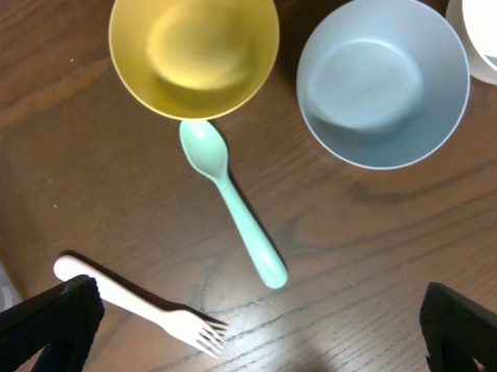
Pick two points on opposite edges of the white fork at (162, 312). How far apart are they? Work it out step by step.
True size ≈ 15.9 cm
Opposite edges: (57, 261), (223, 343)
Size in pixels = √((223 − 57)² + (343 − 261)²) = 185 px
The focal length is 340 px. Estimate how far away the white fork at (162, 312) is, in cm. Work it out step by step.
Distance from the camera = focal length × true size ÷ size in pixels = 340 × 15.9 ÷ 185 = 29.2 cm
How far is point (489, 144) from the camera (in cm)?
28.0
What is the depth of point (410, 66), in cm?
27.3
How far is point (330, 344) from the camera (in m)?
0.292
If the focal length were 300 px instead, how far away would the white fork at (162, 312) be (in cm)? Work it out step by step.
Distance from the camera = focal length × true size ÷ size in pixels = 300 × 15.9 ÷ 185 = 25.8 cm
